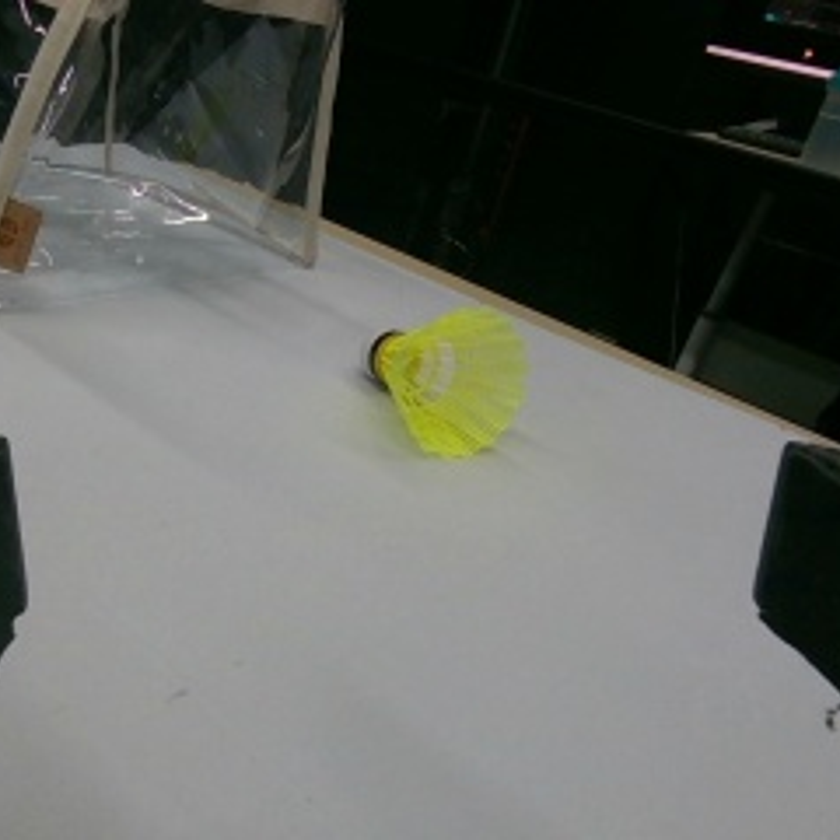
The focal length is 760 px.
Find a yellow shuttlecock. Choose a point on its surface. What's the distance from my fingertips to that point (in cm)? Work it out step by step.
Where the fingertips would meet: pixel (384, 463), depth ≈ 11.2 cm
Yellow shuttlecock: pixel (446, 365), depth ≈ 34.4 cm
Forward = object depth - fingertip depth = 34.4 - 11.2 = 23.2 cm
Right of the fingertips ≈ 4.6 cm
Down from the fingertips ≈ -3.0 cm
Total distance = √(forward² + right² + down²) = √(23.2² + 4.6² + (-3.0)²) = 23.8 cm
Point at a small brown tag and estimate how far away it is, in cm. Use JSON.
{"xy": [19, 225], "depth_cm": 34.8}
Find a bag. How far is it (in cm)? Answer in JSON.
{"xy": [22, 141], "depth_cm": 34.0}
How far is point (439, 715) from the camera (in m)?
0.205
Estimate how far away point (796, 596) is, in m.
0.088
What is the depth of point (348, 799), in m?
0.177
